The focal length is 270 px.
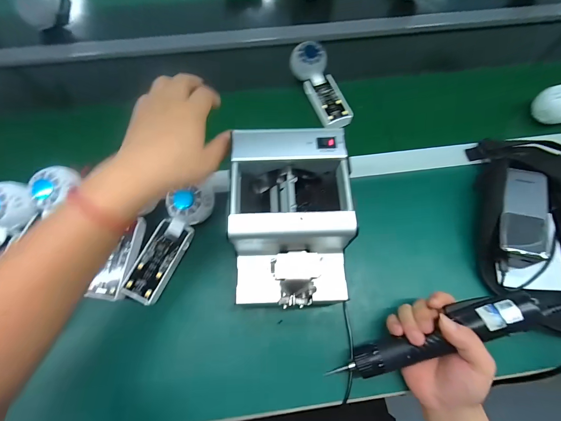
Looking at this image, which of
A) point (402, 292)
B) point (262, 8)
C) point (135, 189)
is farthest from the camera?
point (262, 8)

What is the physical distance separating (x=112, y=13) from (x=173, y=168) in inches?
34.95

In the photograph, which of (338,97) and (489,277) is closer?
(489,277)

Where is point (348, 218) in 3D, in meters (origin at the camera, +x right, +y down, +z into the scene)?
(0.065, 0.007, 0.261)

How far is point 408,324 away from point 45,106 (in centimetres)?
142.2

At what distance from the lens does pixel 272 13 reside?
0.894 meters

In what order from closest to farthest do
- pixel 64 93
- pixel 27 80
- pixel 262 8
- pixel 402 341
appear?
pixel 402 341
pixel 262 8
pixel 27 80
pixel 64 93

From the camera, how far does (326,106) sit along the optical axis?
47.7 cm

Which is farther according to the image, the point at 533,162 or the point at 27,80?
the point at 27,80

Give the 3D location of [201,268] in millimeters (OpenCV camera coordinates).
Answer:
(-112, 82, 387)

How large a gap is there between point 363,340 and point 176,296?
258 mm

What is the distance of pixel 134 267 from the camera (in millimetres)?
358

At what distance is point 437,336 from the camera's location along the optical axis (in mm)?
295

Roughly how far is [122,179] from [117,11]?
89.4 cm

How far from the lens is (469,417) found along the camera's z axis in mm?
287

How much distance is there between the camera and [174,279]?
381 millimetres

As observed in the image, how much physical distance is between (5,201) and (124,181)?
0.260 meters

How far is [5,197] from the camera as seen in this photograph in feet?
1.169

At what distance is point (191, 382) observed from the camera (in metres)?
0.368

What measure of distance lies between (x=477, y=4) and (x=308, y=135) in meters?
0.882

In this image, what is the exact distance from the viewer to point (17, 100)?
0.981m

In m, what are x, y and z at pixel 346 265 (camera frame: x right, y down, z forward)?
(0.096, 0.080, 0.393)

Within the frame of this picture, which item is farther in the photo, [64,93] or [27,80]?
[64,93]
